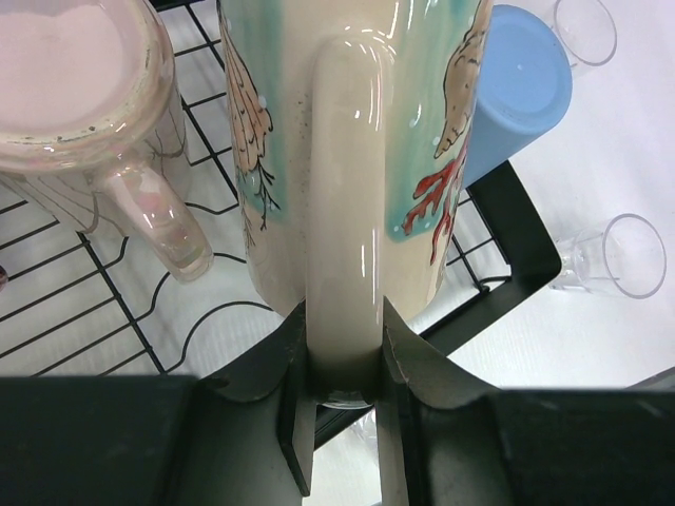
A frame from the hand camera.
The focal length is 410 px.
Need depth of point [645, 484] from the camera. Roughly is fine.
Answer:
3 cm
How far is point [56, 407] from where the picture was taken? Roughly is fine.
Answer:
3 cm
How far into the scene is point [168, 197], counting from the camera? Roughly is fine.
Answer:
16 cm
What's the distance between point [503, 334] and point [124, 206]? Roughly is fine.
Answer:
29 cm
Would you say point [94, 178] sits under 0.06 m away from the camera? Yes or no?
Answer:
No
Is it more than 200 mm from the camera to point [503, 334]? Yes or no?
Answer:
Yes
